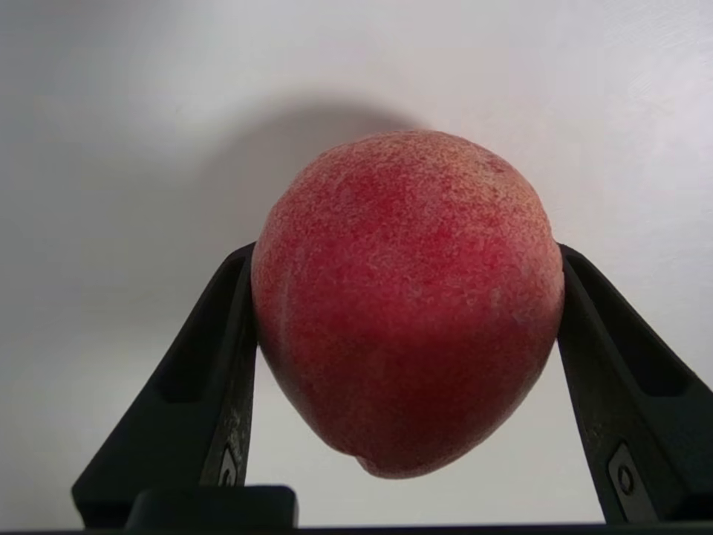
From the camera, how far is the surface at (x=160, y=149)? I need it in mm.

151 millimeters.

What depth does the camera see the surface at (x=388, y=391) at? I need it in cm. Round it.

9 centimeters.

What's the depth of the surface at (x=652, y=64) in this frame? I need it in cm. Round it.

13 centimeters.

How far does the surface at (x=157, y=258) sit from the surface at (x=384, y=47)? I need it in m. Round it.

0.10 meters.

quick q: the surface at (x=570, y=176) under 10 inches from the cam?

Yes.

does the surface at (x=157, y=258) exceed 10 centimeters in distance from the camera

Yes.

